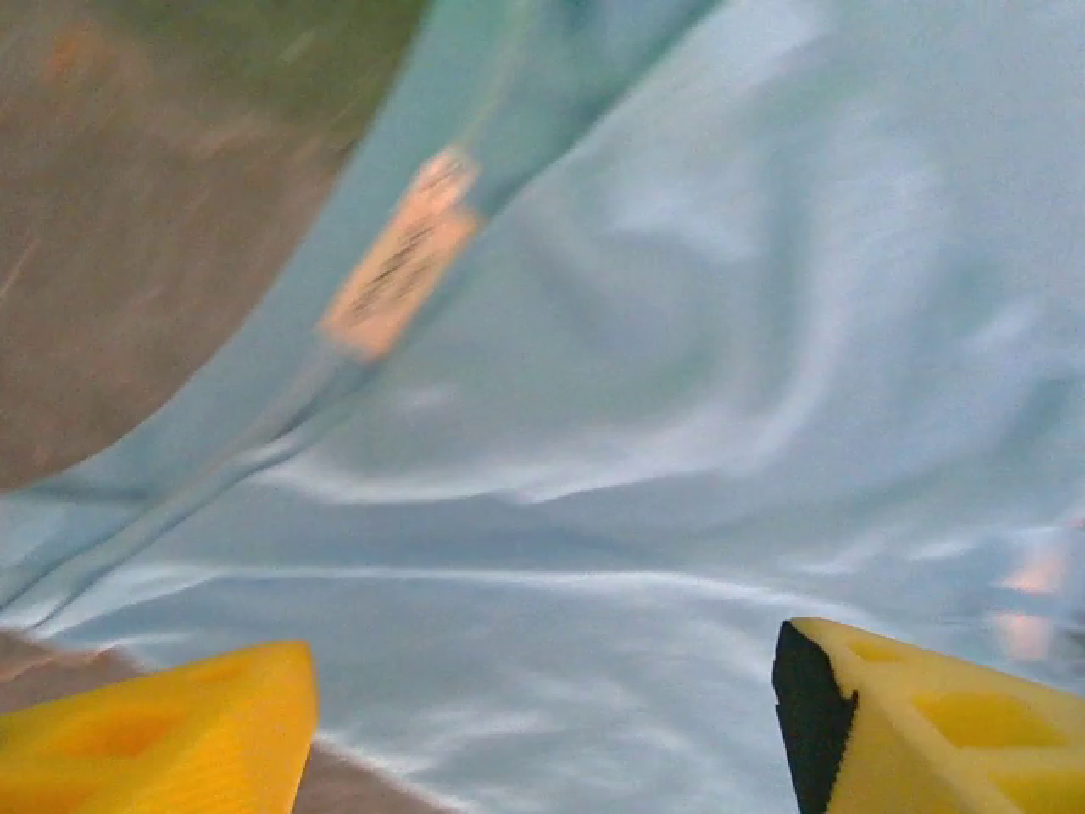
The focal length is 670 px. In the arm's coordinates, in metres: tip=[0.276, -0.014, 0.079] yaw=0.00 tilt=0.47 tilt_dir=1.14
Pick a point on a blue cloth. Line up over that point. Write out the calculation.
Blue cloth: at (743, 368)
Spot straight below the gripper: (484, 542)
Gap right in the picture ≈ 0.069 m
Gap up in the picture ≈ 0.043 m
Picture right, in the arm's axes = (cos(yaw), sin(yaw)) = (cos(0.00), sin(0.00)) = (1.000, 0.000)
Picture up, in the arm's axes = (-sin(yaw), cos(yaw)) = (0.000, 1.000)
Move = gap right × picture right + gap up × picture up = 0.069 × (1.000, 0.000) + 0.043 × (0.000, 1.000) = (0.069, 0.043) m
New position = tip + move = (0.276, -0.014) + (0.069, 0.043) = (0.345, 0.029) m
Distance to move = √(0.069² + 0.043²) = 0.081 m
Lined up to begin with (within 0.02 m)? 0.081 ≥ 0.02, so no
